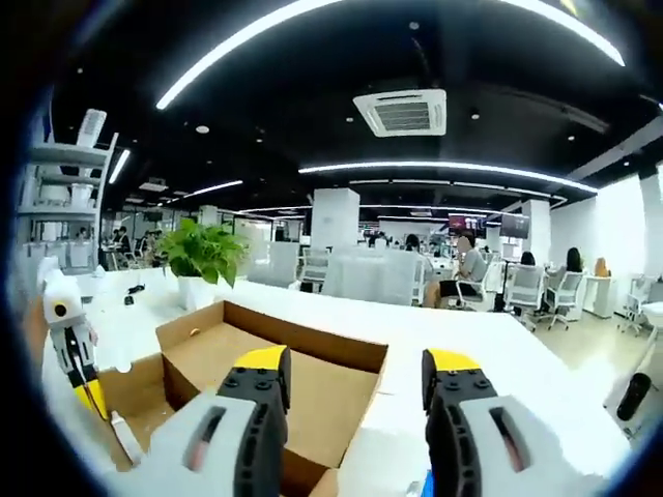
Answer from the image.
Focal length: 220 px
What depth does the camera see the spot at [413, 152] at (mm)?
3370
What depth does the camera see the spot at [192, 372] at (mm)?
194
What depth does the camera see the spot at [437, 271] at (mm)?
2817
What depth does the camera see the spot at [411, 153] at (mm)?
3425
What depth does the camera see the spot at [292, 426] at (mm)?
153
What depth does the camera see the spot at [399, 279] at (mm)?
1026
